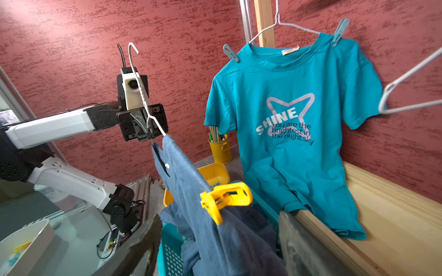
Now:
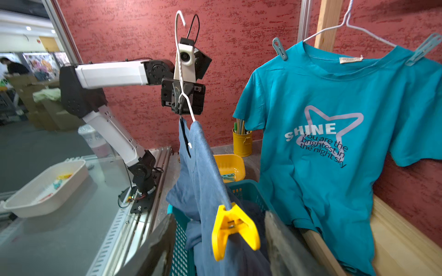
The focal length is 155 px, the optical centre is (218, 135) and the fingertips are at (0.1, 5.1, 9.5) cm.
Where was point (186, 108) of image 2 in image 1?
[156, 130]
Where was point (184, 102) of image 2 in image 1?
[152, 125]
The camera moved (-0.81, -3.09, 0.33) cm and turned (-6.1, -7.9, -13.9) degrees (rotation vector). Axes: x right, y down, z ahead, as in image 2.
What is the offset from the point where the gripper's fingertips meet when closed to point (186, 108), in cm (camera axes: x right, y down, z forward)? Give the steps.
In image 1: (156, 130)
Lens distortion: small, but non-square pixels can throw off triangulation
Estimated depth: about 33.1 cm
Right of the camera: about -6.7 cm
Down from the camera: about -5.2 cm
From the fingertips = (right, down, depth) - fingertips = (-6.7, -5.2, 33.1) - (0.1, 5.1, 9.5) = (-6.8, -10.3, 23.6) cm
Between the fingers? no
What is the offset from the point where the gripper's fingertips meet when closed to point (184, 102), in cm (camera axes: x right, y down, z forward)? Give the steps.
In image 1: (152, 125)
Lens distortion: small
Corrected for the turn = (152, 125) rotated by (6.1, 7.9, 13.9) degrees = (181, 97)
Shift in y = 97 - 102 = -5 px, too small to triangulate
Estimated depth: about 31.9 cm
Right of the camera: about -6.9 cm
Down from the camera: about -6.3 cm
From the fingertips = (right, down, depth) - fingertips = (-6.9, -6.3, 31.9) - (0.1, 5.1, 9.5) = (-7.0, -11.4, 22.4) cm
Between the fingers? no
